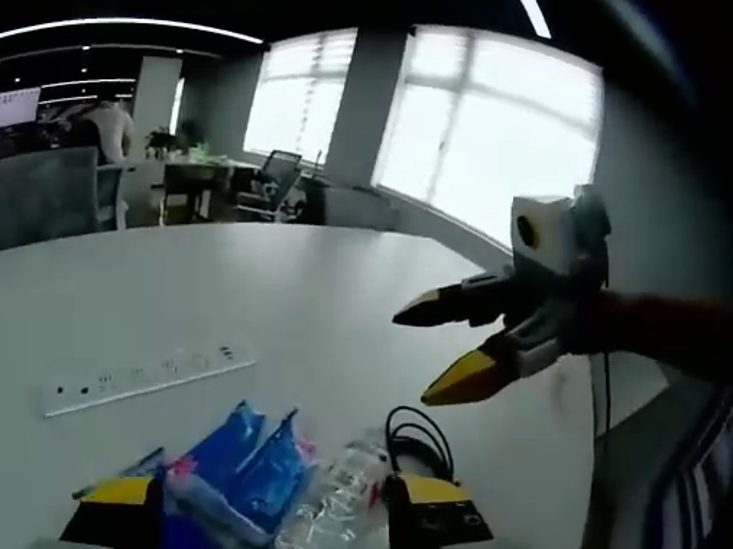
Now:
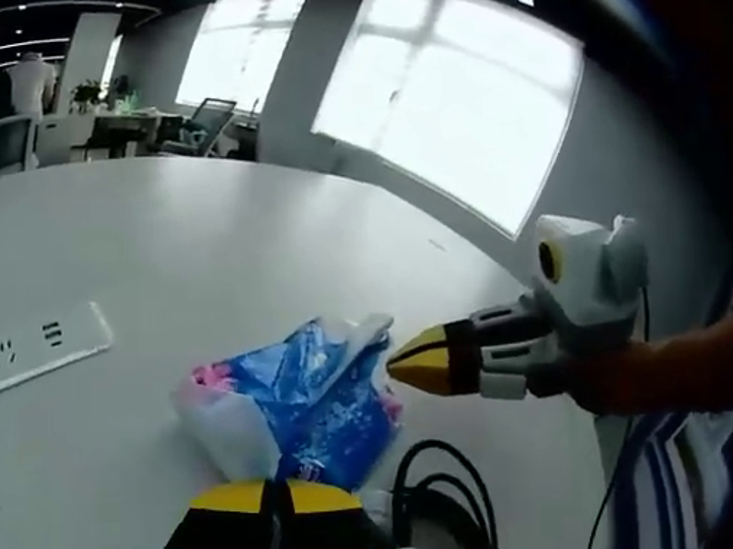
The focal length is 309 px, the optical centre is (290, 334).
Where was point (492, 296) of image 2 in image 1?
hidden
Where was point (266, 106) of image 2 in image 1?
[329, 158]
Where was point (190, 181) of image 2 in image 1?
[285, 250]
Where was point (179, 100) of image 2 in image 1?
[247, 148]
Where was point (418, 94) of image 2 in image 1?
[463, 145]
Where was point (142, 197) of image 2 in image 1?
[256, 263]
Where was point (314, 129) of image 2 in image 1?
[373, 181]
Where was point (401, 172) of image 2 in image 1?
[452, 222]
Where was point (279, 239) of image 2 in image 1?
[352, 299]
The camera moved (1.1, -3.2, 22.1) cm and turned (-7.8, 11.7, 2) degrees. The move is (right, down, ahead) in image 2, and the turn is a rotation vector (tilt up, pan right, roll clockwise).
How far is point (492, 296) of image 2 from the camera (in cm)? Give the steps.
In image 1: hidden, so can't triangulate
Estimated depth ≈ 54.6 cm
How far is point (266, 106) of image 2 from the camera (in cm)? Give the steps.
In image 1: (329, 158)
Lens distortion: too large to triangulate
Estimated depth ≈ 228.2 cm
